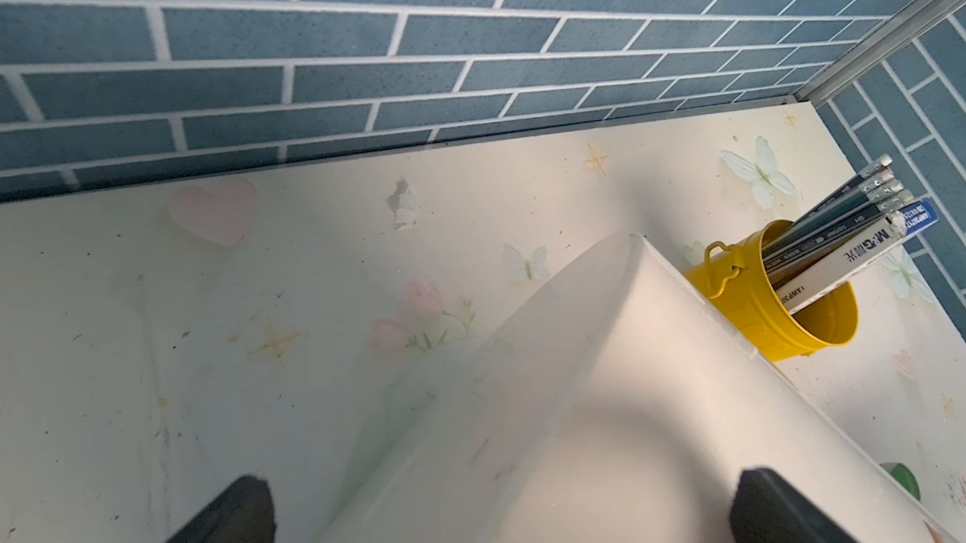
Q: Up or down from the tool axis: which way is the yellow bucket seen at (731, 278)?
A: down
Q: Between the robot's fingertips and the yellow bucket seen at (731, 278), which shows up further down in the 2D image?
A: The robot's fingertips.
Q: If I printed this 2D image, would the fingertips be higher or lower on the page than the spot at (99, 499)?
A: Higher.
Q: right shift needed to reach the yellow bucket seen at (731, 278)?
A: Yes.
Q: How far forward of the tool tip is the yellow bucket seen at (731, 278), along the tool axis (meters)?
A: 0.244
